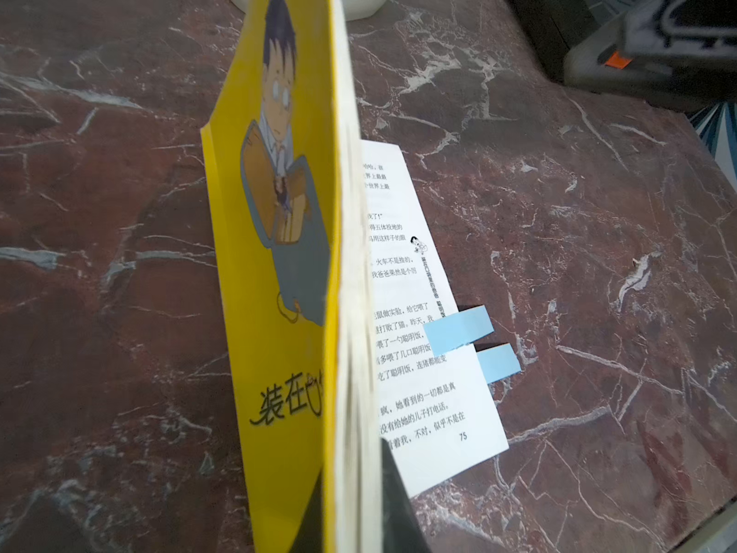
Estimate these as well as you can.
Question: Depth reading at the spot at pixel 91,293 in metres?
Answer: 0.150

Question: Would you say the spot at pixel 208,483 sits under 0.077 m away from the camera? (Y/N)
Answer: N

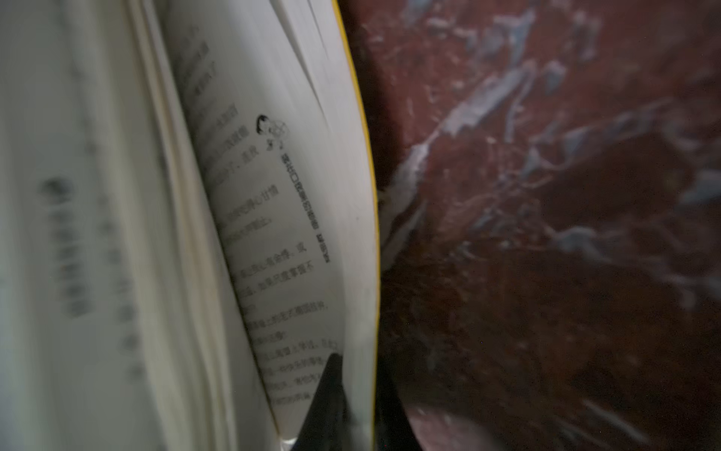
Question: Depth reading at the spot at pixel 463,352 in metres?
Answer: 0.079

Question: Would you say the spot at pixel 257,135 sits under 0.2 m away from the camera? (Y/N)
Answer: Y

